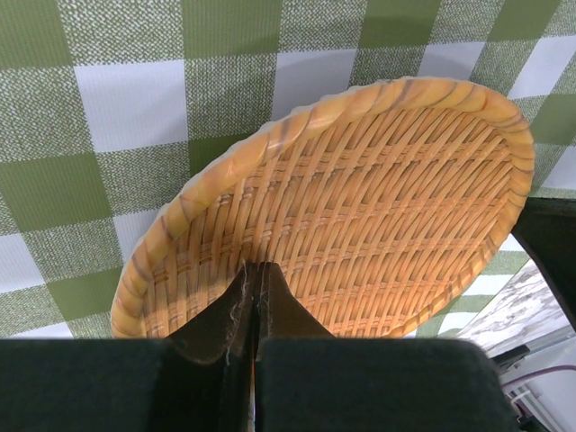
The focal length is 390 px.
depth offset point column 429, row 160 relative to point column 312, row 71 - 0.026 meters
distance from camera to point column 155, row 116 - 0.103 meters
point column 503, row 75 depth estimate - 0.145 meters
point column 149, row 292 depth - 0.123 meters
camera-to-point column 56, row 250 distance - 0.119 meters
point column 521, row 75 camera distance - 0.149 meters
